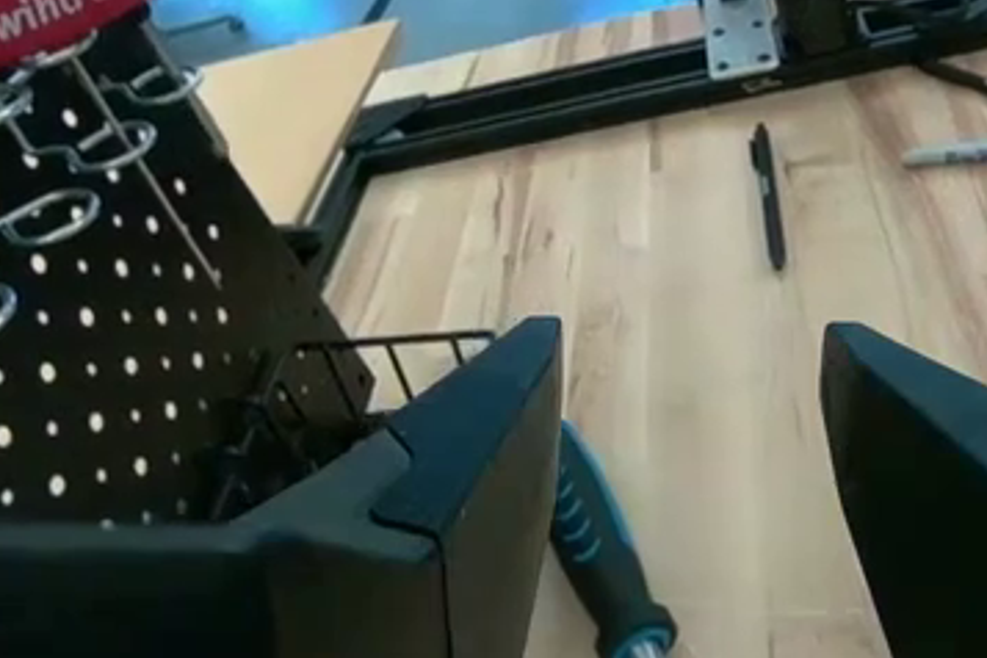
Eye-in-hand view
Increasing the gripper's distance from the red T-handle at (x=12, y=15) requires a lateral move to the right.
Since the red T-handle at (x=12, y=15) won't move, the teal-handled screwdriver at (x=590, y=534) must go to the left in the image to meet it.
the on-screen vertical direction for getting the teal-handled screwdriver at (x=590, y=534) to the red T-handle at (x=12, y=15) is up
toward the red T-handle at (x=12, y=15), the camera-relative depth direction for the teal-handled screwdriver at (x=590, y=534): closer
